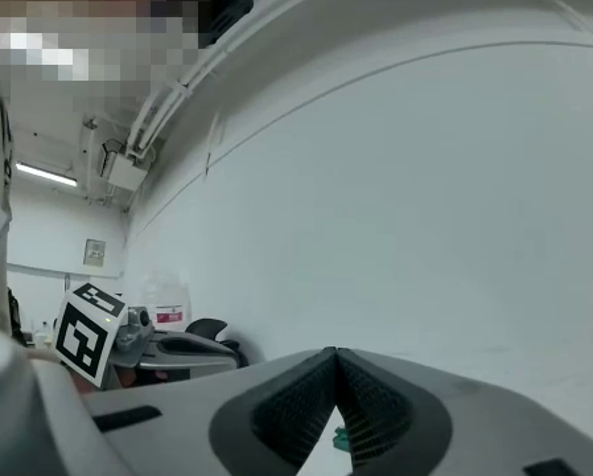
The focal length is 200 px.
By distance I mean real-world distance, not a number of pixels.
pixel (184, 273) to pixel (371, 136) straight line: 1231 mm
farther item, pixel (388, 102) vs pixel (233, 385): pixel (388, 102)
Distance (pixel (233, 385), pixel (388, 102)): 812 mm
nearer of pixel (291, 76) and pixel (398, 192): pixel (398, 192)
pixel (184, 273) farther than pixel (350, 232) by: 613 mm
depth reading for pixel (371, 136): 592 mm
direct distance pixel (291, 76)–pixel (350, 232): 823 mm
